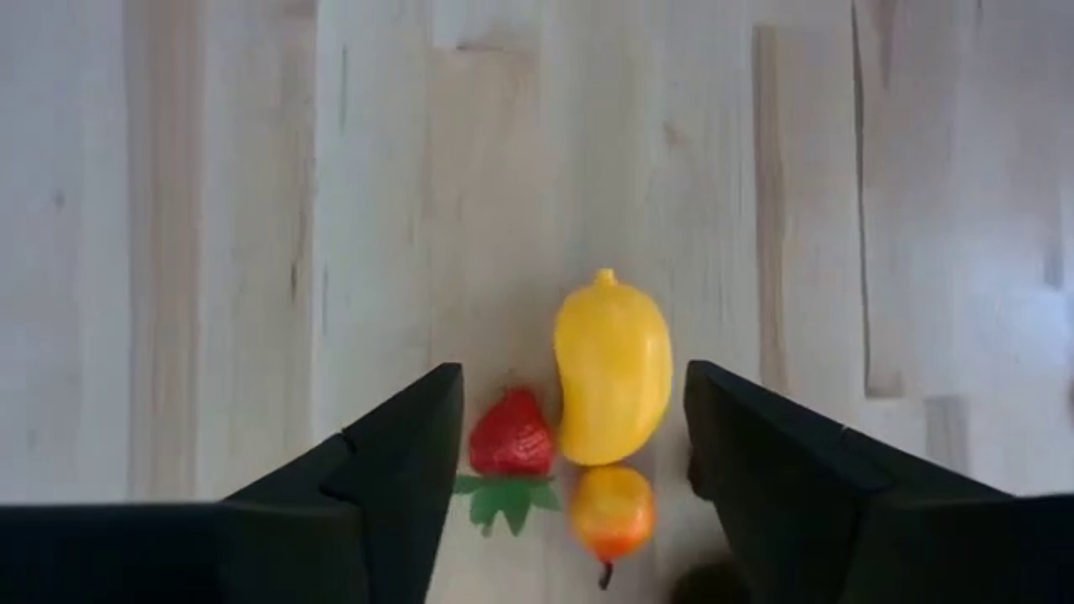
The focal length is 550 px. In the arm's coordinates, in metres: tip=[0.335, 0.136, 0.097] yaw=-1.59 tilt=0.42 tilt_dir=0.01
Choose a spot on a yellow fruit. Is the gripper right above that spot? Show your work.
Yellow fruit: pixel (613, 369)
Going straight down, the gripper lands at: (568, 369)
Error right in the image ≈ 0.015 m
Error up in the image ≈ 0.000 m
Image right, in the arm's axes = (cos(yaw), sin(yaw)) = (cos(-1.59), sin(-1.59)) = (-0.019, -1.000)
Image up, in the arm's axes = (-sin(yaw), cos(yaw)) = (1.000, -0.019)
Move = error right * image right + error up * image up = 0.015 * (-0.019, -1.000) + 0.000 * (1.000, -0.019) = (0.000, -0.015) m
New position = tip + move = (0.335, 0.136) + (0.000, -0.015) = (0.335, 0.121) m
Length of the move = sqrt(0.000^2 + (-0.015)^2) = 0.015 m
Lined up (within 0.02 m)? 0.015 < 0.02, so yes
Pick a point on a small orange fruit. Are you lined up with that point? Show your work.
Small orange fruit: pixel (613, 507)
Going straight down, the gripper lands at: (568, 369)
Error right in the image ≈ 0.016 m
Error up in the image ≈ -0.050 m
Image right, in the arm's axes = (cos(yaw), sin(yaw)) = (cos(-1.59), sin(-1.59)) = (-0.019, -1.000)
Image up, in the arm's axes = (-sin(yaw), cos(yaw)) = (1.000, -0.019)
Move = error right * image right + error up * image up = 0.016 * (-0.019, -1.000) + (-0.050) * (1.000, -0.019) = (-0.050, -0.015) m
New position = tip + move = (0.335, 0.136) + (-0.050, -0.015) = (0.285, 0.121) m
Length of the move = sqrt((-0.050)^2 + (-0.015)^2) = 0.052 m
Lined up (within 0.02 m)? 0.052 >= 0.02, so no
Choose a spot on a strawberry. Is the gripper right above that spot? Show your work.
Strawberry: pixel (512, 438)
Going straight down, the gripper lands at: (568, 369)
Error right in the image ≈ -0.020 m
Error up in the image ≈ -0.024 m
Image right, in the arm's axes = (cos(yaw), sin(yaw)) = (cos(-1.59), sin(-1.59)) = (-0.019, -1.000)
Image up, in the arm's axes = (-sin(yaw), cos(yaw)) = (1.000, -0.019)
Move = error right * image right + error up * image up = -0.020 * (-0.019, -1.000) + (-0.024) * (1.000, -0.019) = (-0.024, 0.020) m
New position = tip + move = (0.335, 0.136) + (-0.024, 0.020) = (0.311, 0.156) m
Length of the move = sqrt((-0.024)^2 + 0.020^2) = 0.031 m
Lined up (within 0.02 m)? 0.031 >= 0.02, so no
